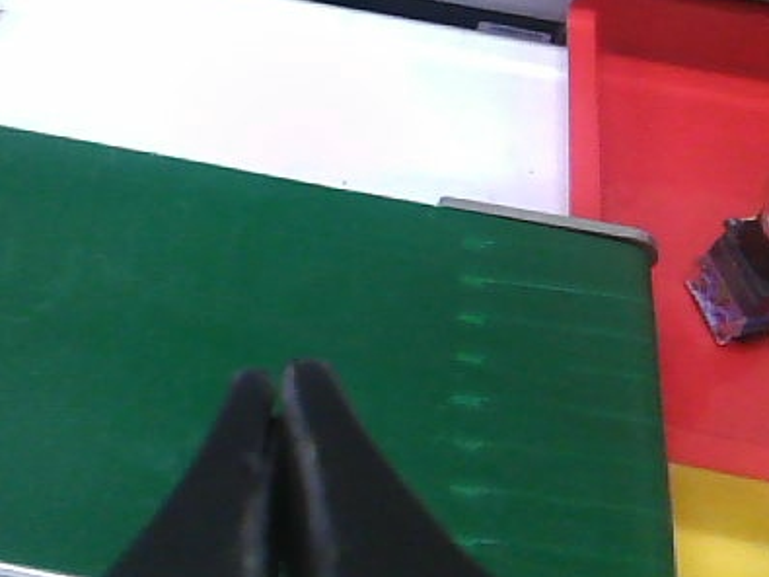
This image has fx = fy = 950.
Tell me which way, left or right, the TCP should go for the red tray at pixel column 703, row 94.
Options: right | left

right

Moving forward 78 centimetres along where it's aimed, does the hand stay short of the red tray?
Options: Yes | No

No

